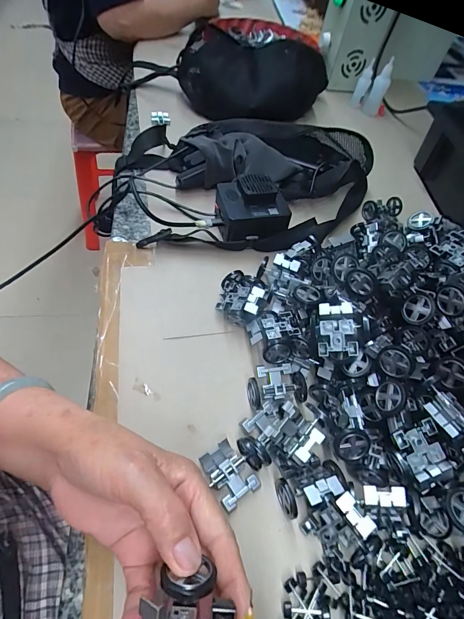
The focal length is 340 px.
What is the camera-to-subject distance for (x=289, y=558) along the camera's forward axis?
24.8cm

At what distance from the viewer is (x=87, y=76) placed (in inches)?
34.92

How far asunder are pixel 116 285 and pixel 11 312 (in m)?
0.941

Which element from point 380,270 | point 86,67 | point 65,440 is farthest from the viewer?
point 86,67

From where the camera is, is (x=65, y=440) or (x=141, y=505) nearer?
(x=141, y=505)

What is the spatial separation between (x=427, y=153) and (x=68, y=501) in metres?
0.621

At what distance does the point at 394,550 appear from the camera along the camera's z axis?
25.1 centimetres

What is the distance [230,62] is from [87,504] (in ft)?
2.131

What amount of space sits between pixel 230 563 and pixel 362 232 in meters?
0.316

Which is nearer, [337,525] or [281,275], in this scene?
[337,525]

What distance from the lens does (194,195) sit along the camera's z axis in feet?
1.556

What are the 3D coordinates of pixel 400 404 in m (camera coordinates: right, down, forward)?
(0.127, 0.071, 0.260)

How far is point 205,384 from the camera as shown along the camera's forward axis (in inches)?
12.45

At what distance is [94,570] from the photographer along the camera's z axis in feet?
0.768

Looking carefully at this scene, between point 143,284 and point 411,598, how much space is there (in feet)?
1.122

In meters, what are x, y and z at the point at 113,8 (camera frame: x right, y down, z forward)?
(-0.241, -0.612, 0.701)

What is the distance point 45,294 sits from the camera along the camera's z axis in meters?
1.118

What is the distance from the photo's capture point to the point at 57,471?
0.217 meters

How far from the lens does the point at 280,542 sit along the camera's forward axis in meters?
0.254

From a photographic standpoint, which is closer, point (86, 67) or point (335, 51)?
point (335, 51)

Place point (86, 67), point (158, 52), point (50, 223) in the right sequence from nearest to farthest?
1. point (158, 52)
2. point (86, 67)
3. point (50, 223)

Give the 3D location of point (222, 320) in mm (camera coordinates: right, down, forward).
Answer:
(-10, 11, 356)

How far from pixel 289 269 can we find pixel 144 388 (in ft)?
0.620
